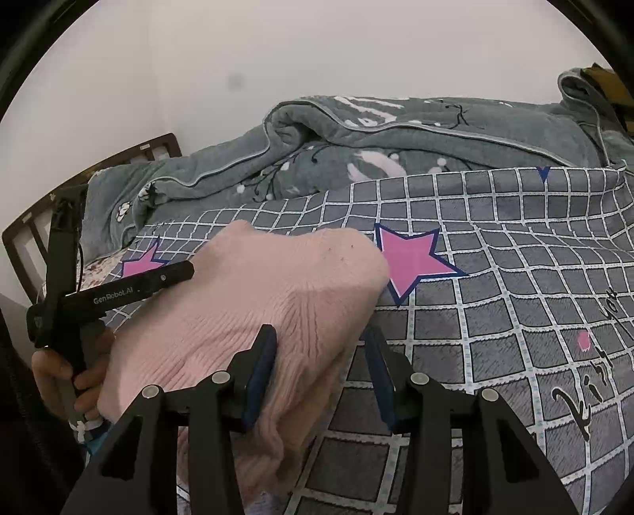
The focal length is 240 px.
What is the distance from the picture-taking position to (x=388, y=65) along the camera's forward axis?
0.511m

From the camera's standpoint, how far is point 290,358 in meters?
0.108

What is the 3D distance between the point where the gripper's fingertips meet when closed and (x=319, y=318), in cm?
1.1

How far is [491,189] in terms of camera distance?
0.853 feet

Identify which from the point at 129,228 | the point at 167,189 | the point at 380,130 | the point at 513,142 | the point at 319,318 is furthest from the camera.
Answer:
the point at 129,228

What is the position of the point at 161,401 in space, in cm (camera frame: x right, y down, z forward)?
(-5.4, 4.4, 6.1)

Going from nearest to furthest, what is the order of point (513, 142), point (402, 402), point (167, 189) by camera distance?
point (402, 402) → point (513, 142) → point (167, 189)

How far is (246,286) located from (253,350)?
3.56 inches

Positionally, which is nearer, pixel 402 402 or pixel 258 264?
pixel 402 402

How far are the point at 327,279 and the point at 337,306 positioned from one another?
0.088 ft

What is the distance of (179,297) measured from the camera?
17.6cm

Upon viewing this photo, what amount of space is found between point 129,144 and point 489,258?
1299 millimetres

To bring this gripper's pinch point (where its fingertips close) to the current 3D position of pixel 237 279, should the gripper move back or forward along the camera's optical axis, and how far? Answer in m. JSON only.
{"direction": "forward", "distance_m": 0.062}

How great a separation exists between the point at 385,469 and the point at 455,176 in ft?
1.110

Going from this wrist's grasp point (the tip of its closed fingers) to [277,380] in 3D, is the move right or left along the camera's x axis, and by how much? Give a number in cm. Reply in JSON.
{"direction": "left", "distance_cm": 2.0}

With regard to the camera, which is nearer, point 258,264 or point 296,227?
point 258,264

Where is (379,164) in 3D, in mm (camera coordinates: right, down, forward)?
(90, -166, 351)

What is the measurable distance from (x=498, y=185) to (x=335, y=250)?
9.91 inches

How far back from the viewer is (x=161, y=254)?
1.297 ft

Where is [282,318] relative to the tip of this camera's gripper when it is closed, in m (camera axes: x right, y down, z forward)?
(-0.023, -0.010, 0.002)

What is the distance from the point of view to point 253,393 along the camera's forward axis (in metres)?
0.076

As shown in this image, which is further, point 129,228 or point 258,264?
point 129,228

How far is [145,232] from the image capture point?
1.519 ft

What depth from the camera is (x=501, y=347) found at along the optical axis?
0.130 metres

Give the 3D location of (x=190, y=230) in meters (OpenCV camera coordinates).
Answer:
(-0.257, -0.077, 0.423)

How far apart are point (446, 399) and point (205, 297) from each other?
0.171 meters

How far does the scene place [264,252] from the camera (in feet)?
0.764
